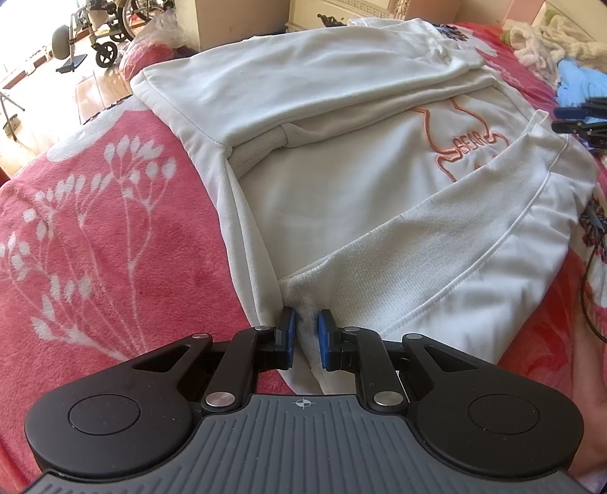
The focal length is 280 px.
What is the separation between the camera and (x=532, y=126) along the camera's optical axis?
0.933ft

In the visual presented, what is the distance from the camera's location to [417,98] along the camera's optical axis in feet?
0.78

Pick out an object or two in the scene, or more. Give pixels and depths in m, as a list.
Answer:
- sweatshirt [342,198]: 0.189 m

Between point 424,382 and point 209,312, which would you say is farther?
point 209,312

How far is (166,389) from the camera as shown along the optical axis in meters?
0.06

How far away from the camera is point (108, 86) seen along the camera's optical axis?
40.17 inches

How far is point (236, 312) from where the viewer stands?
6.15 inches

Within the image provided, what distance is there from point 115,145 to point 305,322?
0.21m

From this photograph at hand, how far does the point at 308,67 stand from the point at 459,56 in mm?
250

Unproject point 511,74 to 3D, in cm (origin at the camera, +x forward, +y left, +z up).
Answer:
(37.3, -41.4, 35.2)

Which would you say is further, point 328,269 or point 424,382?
point 328,269

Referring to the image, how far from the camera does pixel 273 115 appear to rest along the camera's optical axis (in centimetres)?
18.8

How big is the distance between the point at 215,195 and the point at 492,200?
0.22 m

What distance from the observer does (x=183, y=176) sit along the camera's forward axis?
18.8 centimetres

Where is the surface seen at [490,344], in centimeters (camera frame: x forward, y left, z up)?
(14.5, -11.8, -6.0)

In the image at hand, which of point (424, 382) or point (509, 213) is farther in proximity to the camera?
point (509, 213)

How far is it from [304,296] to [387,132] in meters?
0.16

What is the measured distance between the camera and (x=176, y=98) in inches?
7.83
